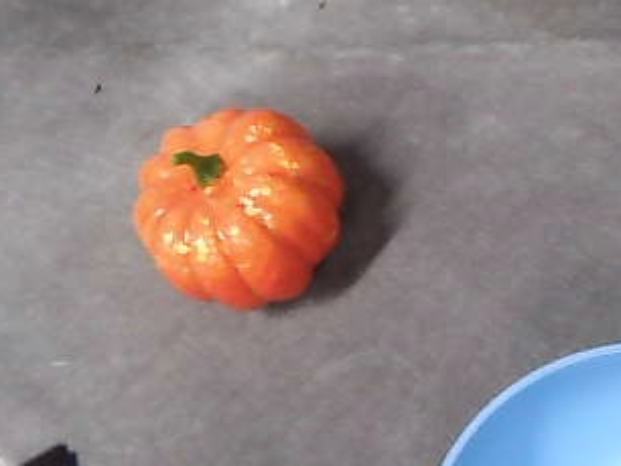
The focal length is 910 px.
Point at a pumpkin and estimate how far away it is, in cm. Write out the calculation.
Location: (238, 203)
Edge pixels: (140, 187), (339, 225)
Span in pixels = √((339 − 140)² + (225 − 187)²) = 203 px
True span ≈ 8.1 cm
Distance from the camera = focal length × true span / span in pixels = 910 × 8.1 / 203 = 36.3 cm
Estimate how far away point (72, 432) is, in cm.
38.4
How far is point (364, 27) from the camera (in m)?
0.431
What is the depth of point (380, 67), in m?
0.417
